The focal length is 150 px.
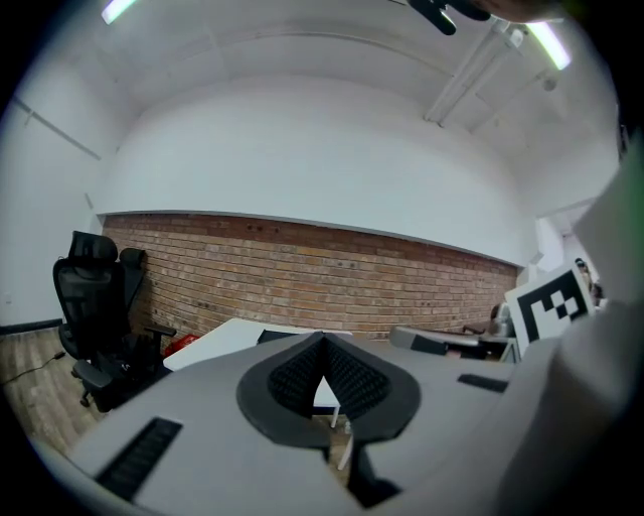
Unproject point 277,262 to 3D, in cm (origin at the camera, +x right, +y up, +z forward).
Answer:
(-29.4, -2.9, 97.3)

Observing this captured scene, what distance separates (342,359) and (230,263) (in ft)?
3.532

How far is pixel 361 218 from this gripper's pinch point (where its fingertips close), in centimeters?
87.2

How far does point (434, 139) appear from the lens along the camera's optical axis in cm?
103.4

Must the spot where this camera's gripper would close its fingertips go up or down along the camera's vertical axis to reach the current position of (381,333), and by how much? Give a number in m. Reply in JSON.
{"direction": "down", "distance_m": 0.481}

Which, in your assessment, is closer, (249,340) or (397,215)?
(249,340)

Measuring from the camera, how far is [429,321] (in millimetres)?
1015

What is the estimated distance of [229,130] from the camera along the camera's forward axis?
0.892m

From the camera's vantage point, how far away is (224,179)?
0.855 metres

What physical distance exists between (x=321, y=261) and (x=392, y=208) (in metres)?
0.591

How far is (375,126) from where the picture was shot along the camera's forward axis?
38.72 inches

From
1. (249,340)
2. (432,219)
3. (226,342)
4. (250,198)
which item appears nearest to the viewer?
(226,342)

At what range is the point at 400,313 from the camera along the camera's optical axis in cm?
100.2

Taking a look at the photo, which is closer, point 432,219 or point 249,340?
point 249,340

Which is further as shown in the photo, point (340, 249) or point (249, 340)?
point (340, 249)

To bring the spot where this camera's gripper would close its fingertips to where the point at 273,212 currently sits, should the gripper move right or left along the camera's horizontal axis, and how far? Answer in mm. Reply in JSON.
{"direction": "left", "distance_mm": 298}

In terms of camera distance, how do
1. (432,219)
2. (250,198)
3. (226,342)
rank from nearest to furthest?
1. (226,342)
2. (250,198)
3. (432,219)

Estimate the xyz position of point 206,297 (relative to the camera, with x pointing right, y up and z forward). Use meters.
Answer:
(-0.821, -0.284, 0.914)

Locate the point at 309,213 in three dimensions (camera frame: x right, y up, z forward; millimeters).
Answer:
(-75, 265, 874)

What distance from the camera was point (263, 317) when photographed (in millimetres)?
931

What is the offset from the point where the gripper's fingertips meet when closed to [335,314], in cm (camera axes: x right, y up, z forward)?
(8.2, -32.3, 85.7)

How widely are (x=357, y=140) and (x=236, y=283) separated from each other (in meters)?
1.344

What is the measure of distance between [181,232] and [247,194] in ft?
2.210

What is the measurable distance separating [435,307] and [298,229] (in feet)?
4.030

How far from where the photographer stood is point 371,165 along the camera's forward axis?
3.077 feet

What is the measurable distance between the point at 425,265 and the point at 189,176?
6.306ft

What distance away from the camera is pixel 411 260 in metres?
1.045
